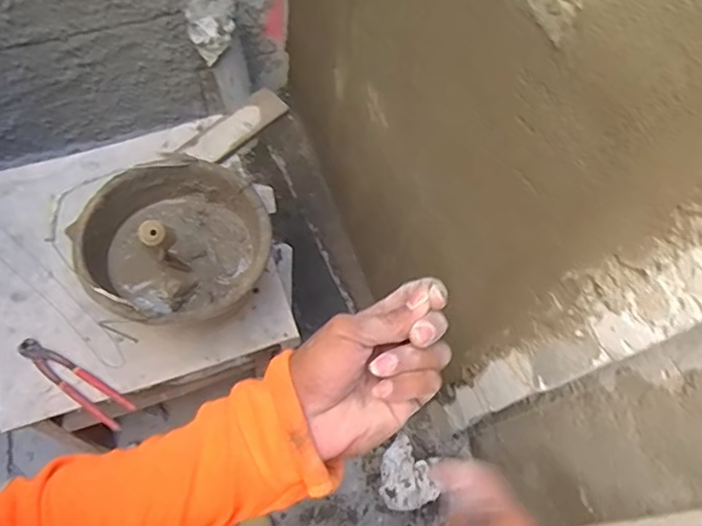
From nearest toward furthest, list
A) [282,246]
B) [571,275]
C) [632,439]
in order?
[571,275] < [632,439] < [282,246]

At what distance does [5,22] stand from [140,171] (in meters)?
0.661

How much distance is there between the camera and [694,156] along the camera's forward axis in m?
0.447

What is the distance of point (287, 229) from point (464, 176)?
864 mm

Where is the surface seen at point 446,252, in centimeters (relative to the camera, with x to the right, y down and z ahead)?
(16.9, -1.8, 100.6)

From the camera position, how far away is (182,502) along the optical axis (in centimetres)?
35.4

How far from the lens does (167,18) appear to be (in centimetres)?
132.5

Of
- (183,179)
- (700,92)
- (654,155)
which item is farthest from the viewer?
(183,179)

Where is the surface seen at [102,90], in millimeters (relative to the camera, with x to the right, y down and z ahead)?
(-662, -459, 1449)

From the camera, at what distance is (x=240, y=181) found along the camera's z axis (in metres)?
0.850

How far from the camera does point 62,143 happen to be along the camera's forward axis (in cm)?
156.4

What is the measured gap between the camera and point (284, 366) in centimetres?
35.4

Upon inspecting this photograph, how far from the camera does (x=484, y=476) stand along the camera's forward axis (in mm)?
456

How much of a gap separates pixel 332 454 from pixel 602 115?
1.292 ft

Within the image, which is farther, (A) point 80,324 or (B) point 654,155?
(A) point 80,324

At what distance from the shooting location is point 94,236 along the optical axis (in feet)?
2.731

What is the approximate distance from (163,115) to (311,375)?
1.457 metres

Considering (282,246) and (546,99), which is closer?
(546,99)

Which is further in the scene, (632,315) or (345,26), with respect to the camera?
(345,26)

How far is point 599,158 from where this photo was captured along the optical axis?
0.550 metres

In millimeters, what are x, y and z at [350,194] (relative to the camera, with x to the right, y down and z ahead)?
(-3, -162, 1320)

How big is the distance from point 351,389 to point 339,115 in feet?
3.440

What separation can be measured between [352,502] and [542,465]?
1.662ft
